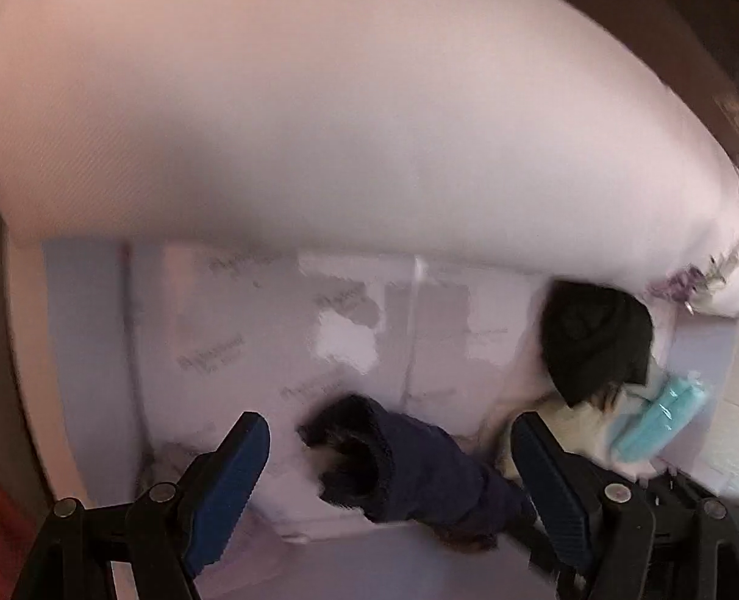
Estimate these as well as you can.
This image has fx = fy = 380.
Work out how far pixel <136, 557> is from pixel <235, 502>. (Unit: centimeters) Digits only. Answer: 3.6
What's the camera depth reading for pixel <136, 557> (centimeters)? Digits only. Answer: 4.6
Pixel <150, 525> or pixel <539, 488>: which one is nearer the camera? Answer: pixel <150, 525>
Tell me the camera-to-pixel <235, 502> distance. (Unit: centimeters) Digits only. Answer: 8.1
